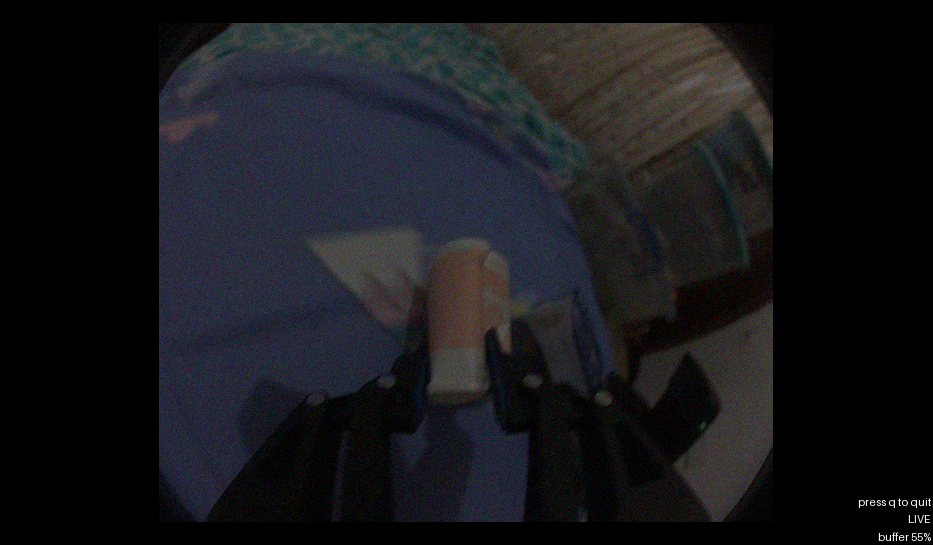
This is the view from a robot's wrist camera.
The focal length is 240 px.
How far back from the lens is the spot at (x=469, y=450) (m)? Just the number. 0.138
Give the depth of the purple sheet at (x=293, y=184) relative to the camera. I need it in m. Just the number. 0.124
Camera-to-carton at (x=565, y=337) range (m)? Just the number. 0.156
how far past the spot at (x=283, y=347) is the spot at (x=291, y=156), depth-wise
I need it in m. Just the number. 0.033
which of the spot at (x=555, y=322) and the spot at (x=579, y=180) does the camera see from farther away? spot at (x=579, y=180)
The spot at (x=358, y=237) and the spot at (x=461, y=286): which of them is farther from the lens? spot at (x=358, y=237)
